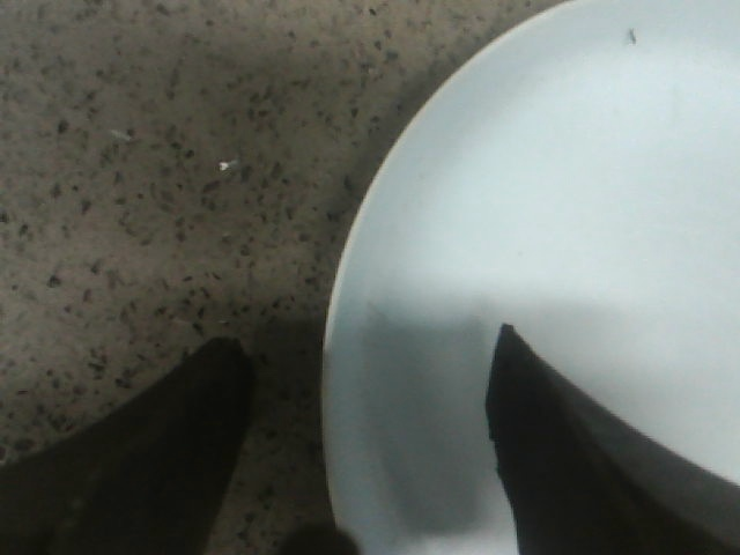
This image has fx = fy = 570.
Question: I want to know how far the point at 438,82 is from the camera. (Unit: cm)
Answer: 14.6 centimetres.

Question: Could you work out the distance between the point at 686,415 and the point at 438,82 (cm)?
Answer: 10.7 centimetres.

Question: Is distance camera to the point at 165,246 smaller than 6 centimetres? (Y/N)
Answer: N.

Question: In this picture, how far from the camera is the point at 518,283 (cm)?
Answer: 14.5 centimetres.

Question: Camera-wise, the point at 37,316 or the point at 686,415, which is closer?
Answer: The point at 37,316.

